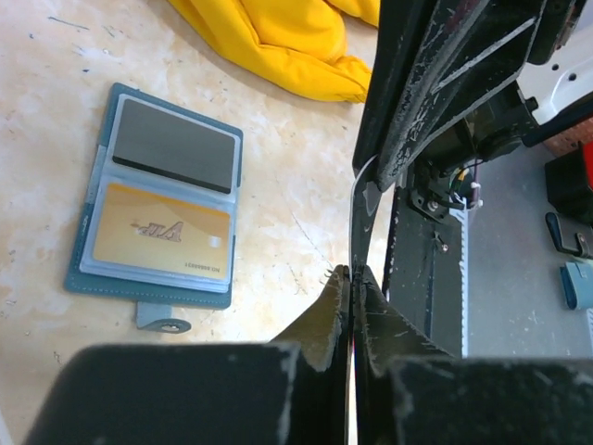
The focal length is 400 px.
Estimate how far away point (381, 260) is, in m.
0.420
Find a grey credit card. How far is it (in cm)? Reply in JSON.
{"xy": [167, 146], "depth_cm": 29.5}
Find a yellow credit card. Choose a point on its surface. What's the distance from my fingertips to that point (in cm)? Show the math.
Where the fingertips would meet: pixel (352, 274), depth ~ 14.9 cm
Yellow credit card: pixel (164, 234), depth ~ 27.3 cm
Forward = object depth - fingertip depth = 27.3 - 14.9 = 12.4 cm
Right of the fingertips ~ -12.8 cm
Down from the fingertips ~ -1.1 cm
Straight-line distance = sqrt(forward**2 + right**2 + down**2) = sqrt(12.4**2 + (-12.8)**2 + (-1.1)**2) = 17.9 cm
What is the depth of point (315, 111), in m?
0.432
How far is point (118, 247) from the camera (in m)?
0.250
